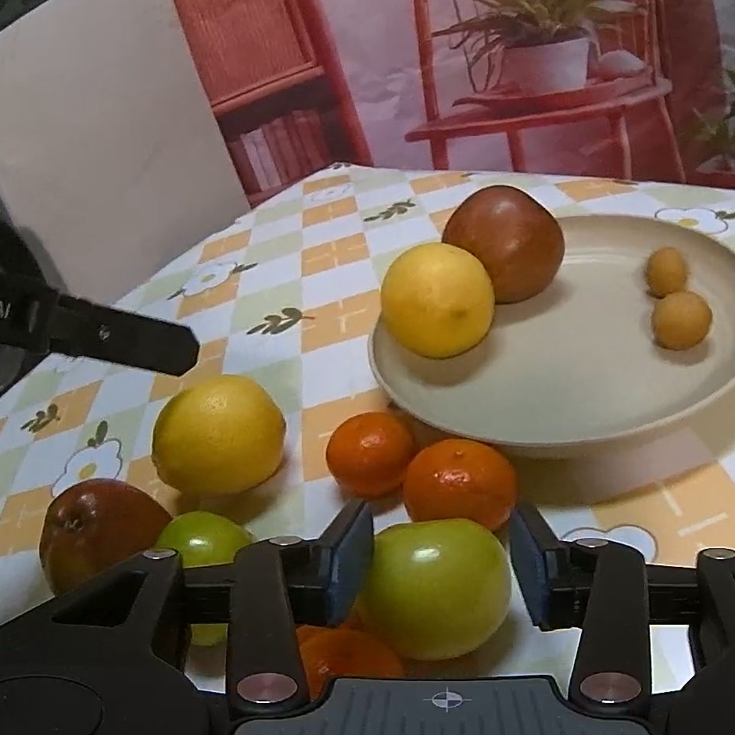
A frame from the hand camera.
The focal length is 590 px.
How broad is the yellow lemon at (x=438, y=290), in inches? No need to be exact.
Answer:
Around 2 in, I'd say.
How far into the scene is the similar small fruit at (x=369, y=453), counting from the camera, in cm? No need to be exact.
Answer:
23 cm, roughly.
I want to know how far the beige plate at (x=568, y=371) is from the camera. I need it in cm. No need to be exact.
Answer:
It's 27 cm away.
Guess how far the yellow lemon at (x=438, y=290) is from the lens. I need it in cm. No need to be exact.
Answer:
I'd estimate 27 cm.
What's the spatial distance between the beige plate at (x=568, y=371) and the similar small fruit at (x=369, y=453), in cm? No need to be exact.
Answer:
Just about 10 cm.
